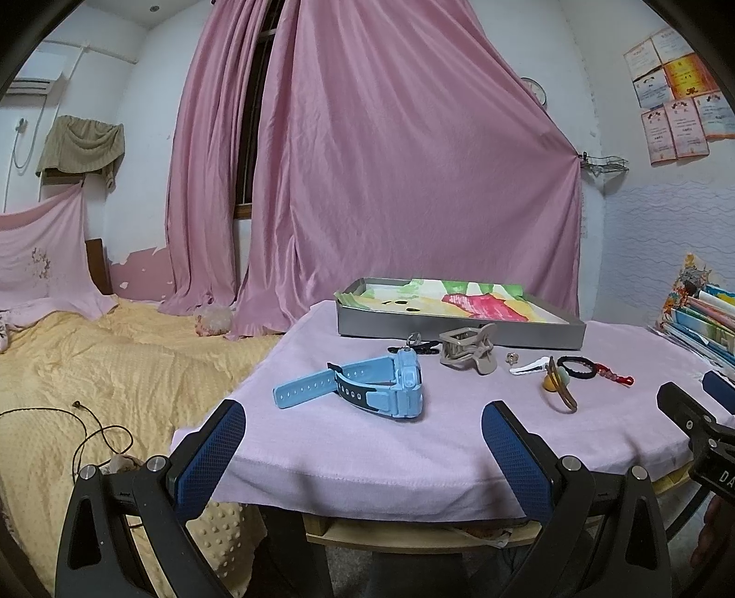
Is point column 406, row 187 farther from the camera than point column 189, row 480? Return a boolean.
true
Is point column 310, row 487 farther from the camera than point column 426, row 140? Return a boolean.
false
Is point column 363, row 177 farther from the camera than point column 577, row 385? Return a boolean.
true
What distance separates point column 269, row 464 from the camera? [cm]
About 14.0 cm from the camera.
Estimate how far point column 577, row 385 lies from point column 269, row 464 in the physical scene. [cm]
The distance is about 29.4 cm.
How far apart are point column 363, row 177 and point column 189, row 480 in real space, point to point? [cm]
Around 123.5 cm, point to point.
